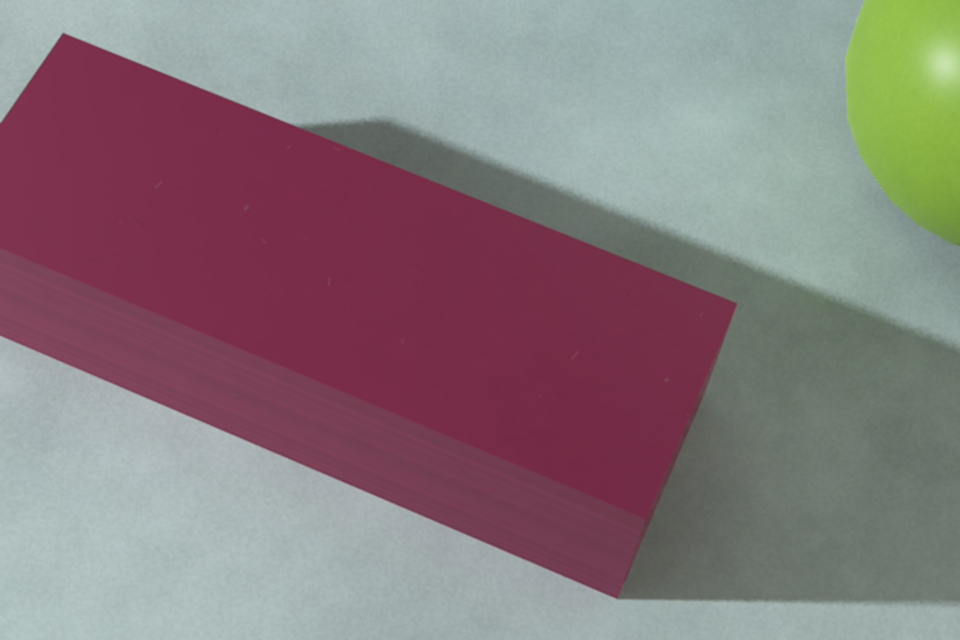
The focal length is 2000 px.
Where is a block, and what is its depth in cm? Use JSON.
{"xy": [348, 312], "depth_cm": 35.4}
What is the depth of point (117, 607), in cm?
36.2
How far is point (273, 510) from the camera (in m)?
0.374
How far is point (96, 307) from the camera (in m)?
0.360
